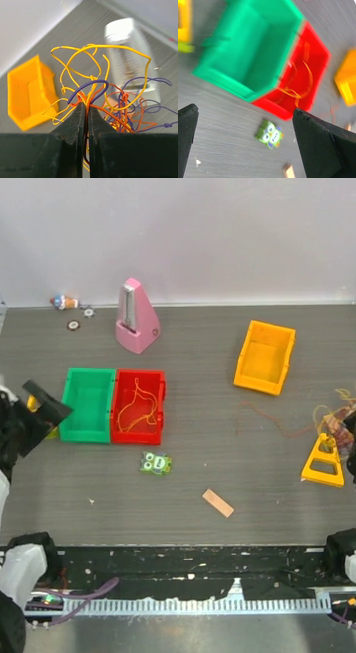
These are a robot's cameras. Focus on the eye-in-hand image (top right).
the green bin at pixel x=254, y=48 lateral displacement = Right by 0.016 m
